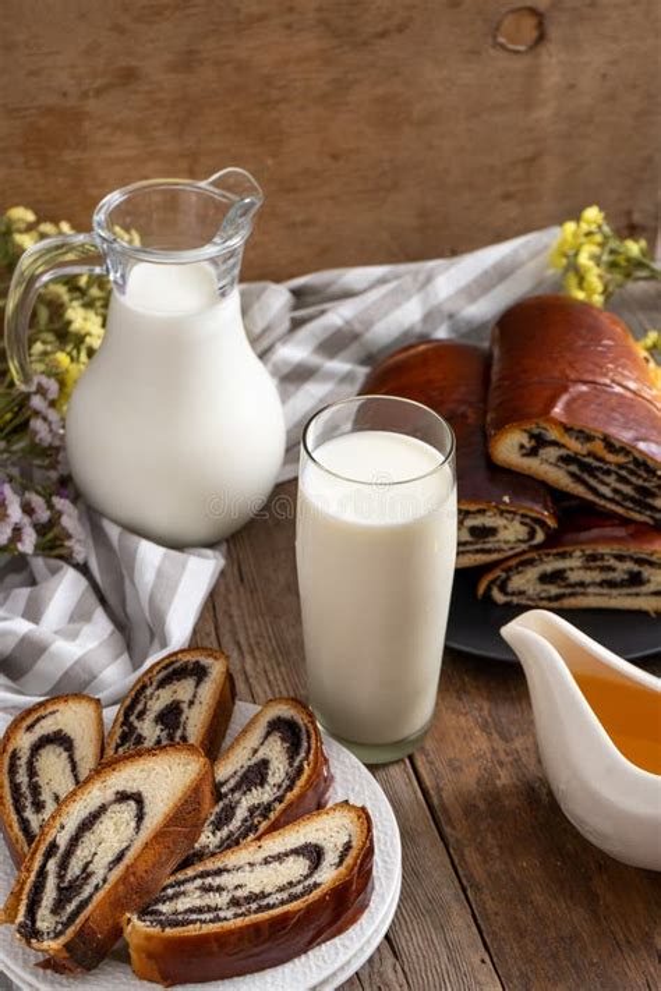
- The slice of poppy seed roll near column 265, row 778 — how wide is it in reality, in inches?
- 1.7 inches
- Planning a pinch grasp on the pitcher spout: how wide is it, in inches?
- 1.3 inches
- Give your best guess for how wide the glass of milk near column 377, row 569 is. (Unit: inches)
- 2.5 inches
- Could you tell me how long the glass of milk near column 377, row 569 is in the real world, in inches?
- 6.0 inches
